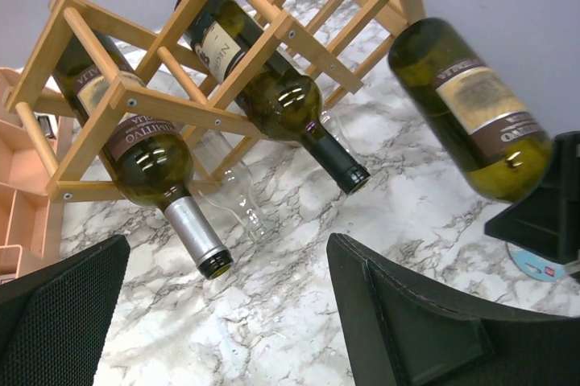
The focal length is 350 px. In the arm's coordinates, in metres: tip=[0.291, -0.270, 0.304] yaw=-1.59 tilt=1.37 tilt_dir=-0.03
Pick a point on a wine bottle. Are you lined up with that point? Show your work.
Wine bottle: pixel (493, 138)
Where the gripper would land if it went straight down: (214, 333)
Gap right in the image: about 0.240 m
Gap up in the image: about 0.138 m
Image right, in the arm's axes = (cos(yaw), sin(yaw)) = (cos(-1.59), sin(-1.59)) = (-0.019, -1.000)
Image up, in the arm's axes = (-sin(yaw), cos(yaw)) = (1.000, -0.019)
Move = gap right * image right + gap up * image up = 0.240 * (-0.019, -1.000) + 0.138 * (1.000, -0.019) = (0.133, -0.243) m
Target = tip + move = (0.291, -0.270) + (0.133, -0.243) = (0.424, -0.513) m
Distance to move = sqrt(0.133^2 + (-0.243)^2) = 0.277 m
Lined up (within 0.02 m)? 0.277 >= 0.02, so no
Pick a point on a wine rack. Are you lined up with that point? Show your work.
Wine rack: pixel (199, 112)
Where the gripper would land if it went straight down: (214, 333)
Gap right in the image: about -0.022 m
Gap up in the image: about 0.161 m
Image right, in the arm's axes = (cos(yaw), sin(yaw)) = (cos(-1.59), sin(-1.59)) = (-0.019, -1.000)
Image up, in the arm's axes = (-sin(yaw), cos(yaw)) = (1.000, -0.019)
Move = gap right * image right + gap up * image up = -0.022 * (-0.019, -1.000) + 0.161 * (1.000, -0.019) = (0.161, 0.019) m
Target = tip + move = (0.291, -0.270) + (0.161, 0.019) = (0.452, -0.251) m
Distance to move = sqrt(0.161^2 + 0.019^2) = 0.162 m
Lined up (within 0.02 m)? 0.162 >= 0.02, so no
